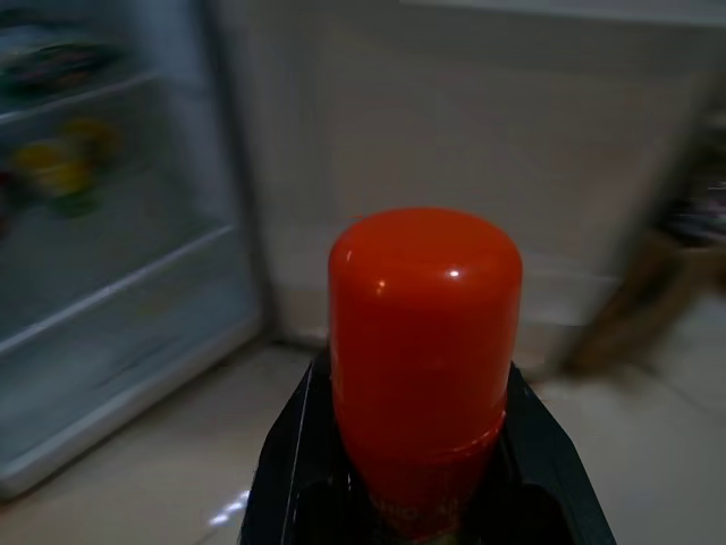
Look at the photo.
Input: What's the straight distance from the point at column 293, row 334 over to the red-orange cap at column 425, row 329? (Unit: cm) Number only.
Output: 84.0
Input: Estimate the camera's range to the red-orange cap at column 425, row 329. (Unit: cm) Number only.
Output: 5.8
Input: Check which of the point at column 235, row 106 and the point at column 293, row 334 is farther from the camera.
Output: point at column 293, row 334
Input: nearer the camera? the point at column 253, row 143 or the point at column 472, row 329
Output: point at column 472, row 329
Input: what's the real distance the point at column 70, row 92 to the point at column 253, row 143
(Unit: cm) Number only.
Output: 24.2
